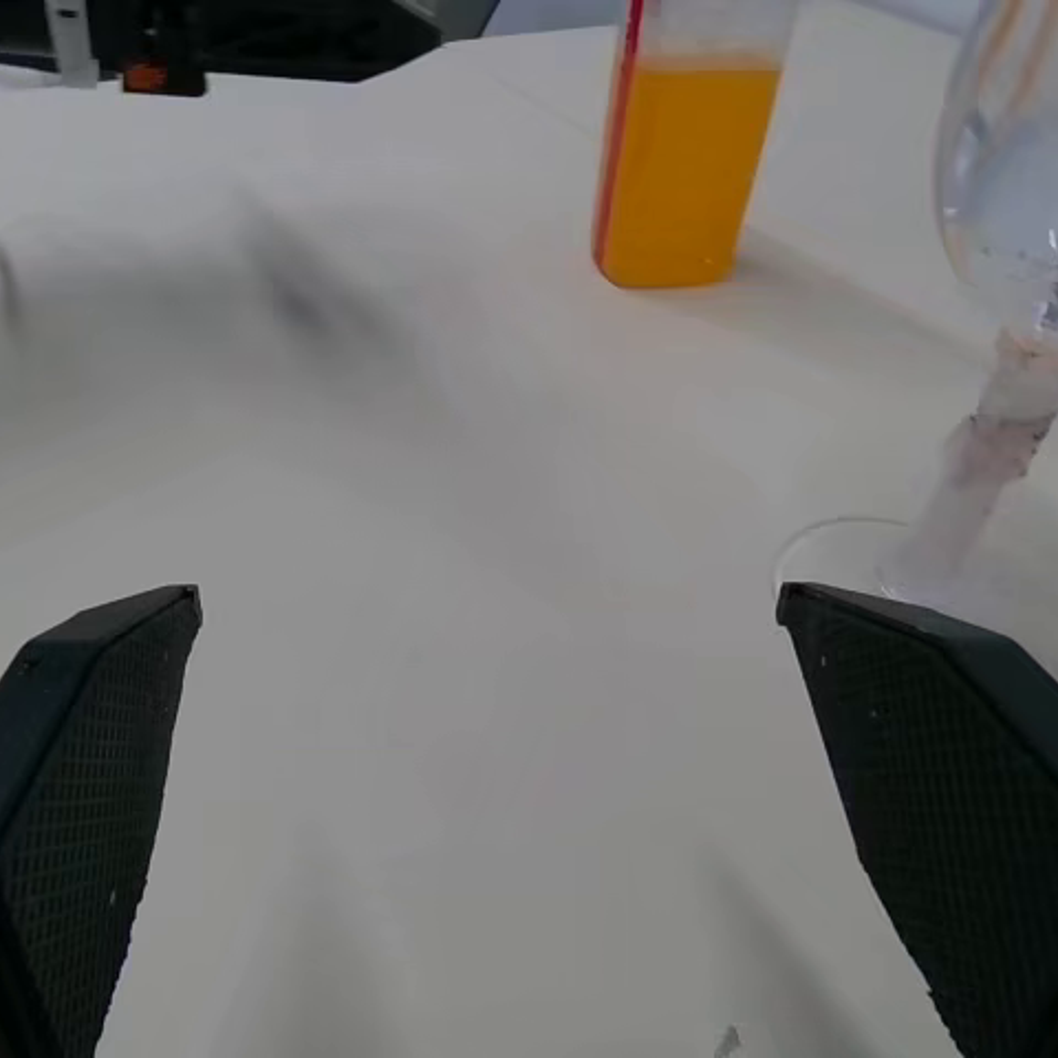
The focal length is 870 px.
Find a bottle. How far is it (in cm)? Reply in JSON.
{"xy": [695, 76], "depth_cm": 30.7}
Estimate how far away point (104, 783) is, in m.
0.073
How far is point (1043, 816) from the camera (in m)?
0.062
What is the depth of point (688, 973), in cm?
15.8
